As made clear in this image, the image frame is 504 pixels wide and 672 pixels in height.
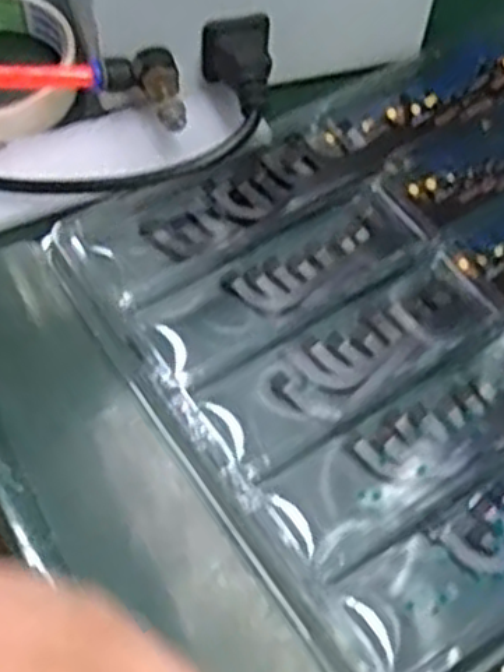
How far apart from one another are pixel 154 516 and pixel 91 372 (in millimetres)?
64

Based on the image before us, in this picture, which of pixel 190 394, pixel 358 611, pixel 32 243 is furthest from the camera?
pixel 32 243

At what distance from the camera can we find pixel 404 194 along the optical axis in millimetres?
407

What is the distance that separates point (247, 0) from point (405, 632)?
25.8 cm

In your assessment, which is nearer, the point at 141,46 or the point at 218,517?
the point at 218,517

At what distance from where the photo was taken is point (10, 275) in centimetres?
38.0

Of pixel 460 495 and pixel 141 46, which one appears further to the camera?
pixel 141 46

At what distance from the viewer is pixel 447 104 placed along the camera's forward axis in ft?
1.411

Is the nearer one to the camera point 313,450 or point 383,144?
point 313,450

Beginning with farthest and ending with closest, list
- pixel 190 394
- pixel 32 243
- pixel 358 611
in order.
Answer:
pixel 32 243 > pixel 190 394 > pixel 358 611

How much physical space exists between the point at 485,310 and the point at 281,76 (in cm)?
15.0

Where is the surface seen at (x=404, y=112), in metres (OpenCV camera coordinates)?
(0.068, -0.101, 0.428)

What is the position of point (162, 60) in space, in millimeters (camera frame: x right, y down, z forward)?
(-38, -118, 404)

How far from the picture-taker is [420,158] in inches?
16.29

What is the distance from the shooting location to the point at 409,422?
1.147 feet

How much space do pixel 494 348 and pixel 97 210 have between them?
16.5 centimetres

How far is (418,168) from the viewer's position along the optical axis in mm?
412

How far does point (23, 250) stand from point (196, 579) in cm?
15.1

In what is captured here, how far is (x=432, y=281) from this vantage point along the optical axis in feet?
1.253

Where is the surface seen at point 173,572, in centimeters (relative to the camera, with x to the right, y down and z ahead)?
(-2.6, 7.8, 32.0)

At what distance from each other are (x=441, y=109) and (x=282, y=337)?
0.141 metres

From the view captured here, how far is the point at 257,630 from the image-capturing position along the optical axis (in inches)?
12.30

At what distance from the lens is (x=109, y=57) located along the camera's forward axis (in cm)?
39.8
